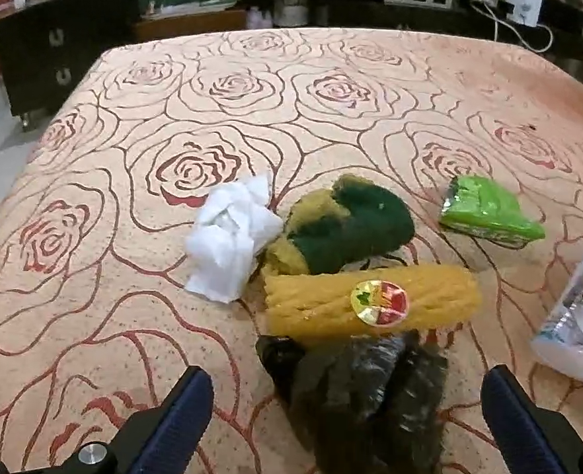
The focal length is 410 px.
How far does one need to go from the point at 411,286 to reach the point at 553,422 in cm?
7.1

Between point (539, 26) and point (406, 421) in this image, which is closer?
point (406, 421)

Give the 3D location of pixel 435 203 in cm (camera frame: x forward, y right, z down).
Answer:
(22.7, 8.3, -2.0)

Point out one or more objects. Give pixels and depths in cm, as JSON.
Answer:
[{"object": "dark crumpled bag", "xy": [371, 415], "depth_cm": 9.5}]

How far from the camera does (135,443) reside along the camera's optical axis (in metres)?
0.076

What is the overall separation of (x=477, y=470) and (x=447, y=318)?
5.7 centimetres

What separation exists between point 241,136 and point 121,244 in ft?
0.397

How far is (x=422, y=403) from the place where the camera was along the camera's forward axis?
95 mm

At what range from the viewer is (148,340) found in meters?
0.160

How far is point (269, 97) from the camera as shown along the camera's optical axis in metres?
0.336

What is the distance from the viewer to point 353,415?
0.097 metres

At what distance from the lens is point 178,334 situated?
163 millimetres

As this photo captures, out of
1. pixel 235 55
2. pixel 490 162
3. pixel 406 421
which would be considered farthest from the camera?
pixel 235 55

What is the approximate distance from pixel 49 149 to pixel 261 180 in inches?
7.86

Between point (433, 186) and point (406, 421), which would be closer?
point (406, 421)

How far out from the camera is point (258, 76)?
37.5 cm

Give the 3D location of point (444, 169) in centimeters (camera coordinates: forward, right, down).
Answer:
(25.5, 10.0, -4.6)

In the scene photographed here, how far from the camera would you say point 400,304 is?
0.132 m
